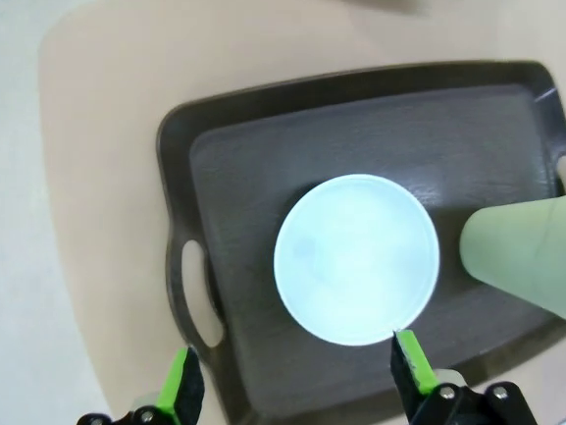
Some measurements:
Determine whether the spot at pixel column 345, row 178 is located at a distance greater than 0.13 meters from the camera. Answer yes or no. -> yes
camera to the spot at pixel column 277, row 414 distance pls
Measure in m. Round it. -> 0.28 meters
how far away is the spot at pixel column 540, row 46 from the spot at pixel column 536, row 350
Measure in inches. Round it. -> 15 inches
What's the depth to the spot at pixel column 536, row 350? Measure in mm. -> 324 millimeters
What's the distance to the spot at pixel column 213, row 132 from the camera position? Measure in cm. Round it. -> 27 centimeters
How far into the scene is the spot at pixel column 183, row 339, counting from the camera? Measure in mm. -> 266 millimeters
